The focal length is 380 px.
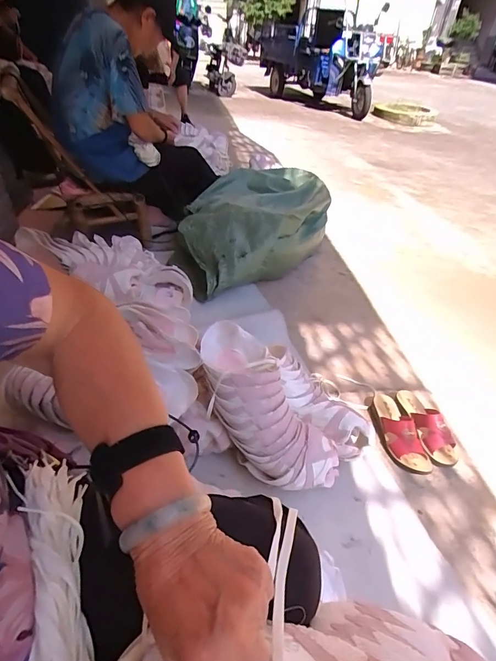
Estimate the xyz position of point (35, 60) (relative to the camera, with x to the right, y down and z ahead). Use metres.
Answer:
(-1.251, -1.587, 2.217)

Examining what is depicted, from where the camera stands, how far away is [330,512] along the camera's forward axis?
80.6cm

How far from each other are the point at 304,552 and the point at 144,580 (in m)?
0.160

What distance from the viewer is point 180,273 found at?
47.64 inches

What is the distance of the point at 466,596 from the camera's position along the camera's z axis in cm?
71.5

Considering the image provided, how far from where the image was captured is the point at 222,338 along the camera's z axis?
86.1cm

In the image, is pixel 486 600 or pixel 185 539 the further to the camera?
pixel 486 600

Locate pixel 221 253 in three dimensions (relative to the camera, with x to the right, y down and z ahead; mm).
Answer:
(-88, -261, 1274)

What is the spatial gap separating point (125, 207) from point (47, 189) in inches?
27.01

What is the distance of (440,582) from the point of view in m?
0.730

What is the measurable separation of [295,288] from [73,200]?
900 millimetres

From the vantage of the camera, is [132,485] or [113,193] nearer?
[132,485]

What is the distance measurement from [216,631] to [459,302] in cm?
196.0

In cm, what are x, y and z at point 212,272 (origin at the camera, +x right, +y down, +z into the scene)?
(-12.2, -19.9, 129.5)

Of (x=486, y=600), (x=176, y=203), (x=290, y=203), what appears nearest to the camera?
(x=486, y=600)

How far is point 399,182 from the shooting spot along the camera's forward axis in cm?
253.7

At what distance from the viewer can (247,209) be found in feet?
4.175

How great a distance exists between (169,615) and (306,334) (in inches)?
42.92

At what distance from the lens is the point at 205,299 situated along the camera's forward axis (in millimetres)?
1330

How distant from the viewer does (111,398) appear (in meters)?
0.281

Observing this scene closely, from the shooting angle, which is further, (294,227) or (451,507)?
(294,227)

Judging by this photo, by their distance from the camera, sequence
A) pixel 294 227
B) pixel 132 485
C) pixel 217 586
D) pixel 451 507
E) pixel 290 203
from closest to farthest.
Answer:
pixel 217 586 < pixel 132 485 < pixel 451 507 < pixel 294 227 < pixel 290 203

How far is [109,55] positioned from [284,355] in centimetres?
100.7
